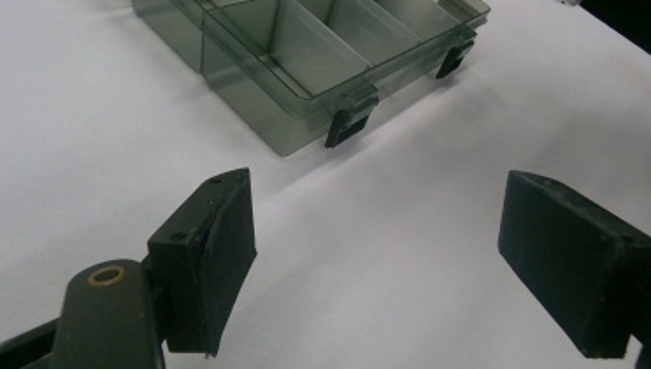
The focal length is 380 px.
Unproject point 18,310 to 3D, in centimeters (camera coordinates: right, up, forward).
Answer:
(-9.7, -4.0, 12.3)

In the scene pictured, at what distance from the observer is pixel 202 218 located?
0.07m

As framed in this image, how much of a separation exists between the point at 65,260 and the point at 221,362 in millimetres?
65

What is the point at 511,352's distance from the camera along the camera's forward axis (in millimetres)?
166

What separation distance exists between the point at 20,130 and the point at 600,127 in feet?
1.26

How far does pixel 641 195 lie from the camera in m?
0.27

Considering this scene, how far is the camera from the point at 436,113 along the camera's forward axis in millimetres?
248

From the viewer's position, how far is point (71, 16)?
200 millimetres

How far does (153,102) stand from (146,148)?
1.10 inches

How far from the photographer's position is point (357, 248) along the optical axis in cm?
17.3

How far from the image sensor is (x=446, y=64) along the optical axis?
0.26 meters

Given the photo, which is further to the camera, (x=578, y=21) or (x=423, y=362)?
(x=578, y=21)

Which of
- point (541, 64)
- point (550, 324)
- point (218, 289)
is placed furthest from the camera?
point (541, 64)

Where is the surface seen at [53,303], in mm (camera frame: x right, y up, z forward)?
(-89, -39, 126)

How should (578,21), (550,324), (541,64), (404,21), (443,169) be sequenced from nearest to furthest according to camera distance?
(550,324) < (443,169) < (404,21) < (541,64) < (578,21)

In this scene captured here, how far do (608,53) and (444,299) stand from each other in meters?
0.39

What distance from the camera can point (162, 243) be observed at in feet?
0.22

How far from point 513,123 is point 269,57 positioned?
17.7 centimetres

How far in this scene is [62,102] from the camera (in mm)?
170

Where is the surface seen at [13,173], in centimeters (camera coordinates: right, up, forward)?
(-11.7, 0.4, 14.7)

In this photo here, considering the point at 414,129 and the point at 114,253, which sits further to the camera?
the point at 414,129
